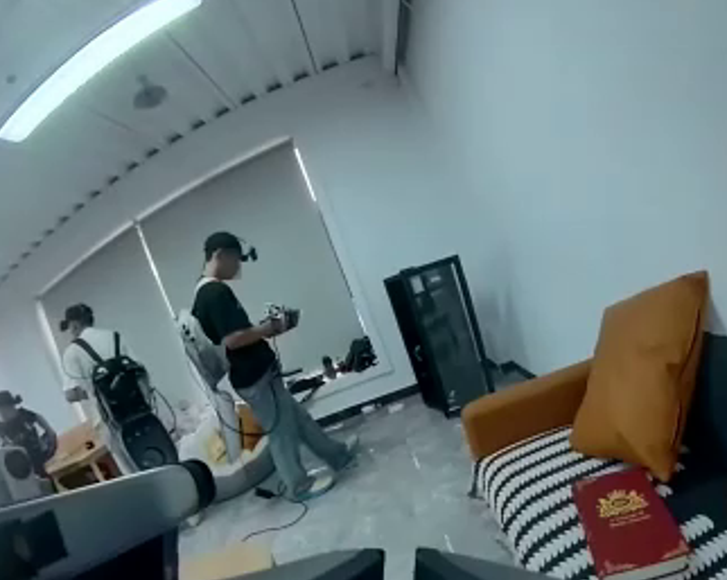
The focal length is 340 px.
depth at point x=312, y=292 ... 299 cm
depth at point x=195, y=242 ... 308 cm
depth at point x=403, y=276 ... 213 cm
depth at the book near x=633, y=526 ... 41 cm
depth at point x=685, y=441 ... 60 cm
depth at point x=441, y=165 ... 266 cm
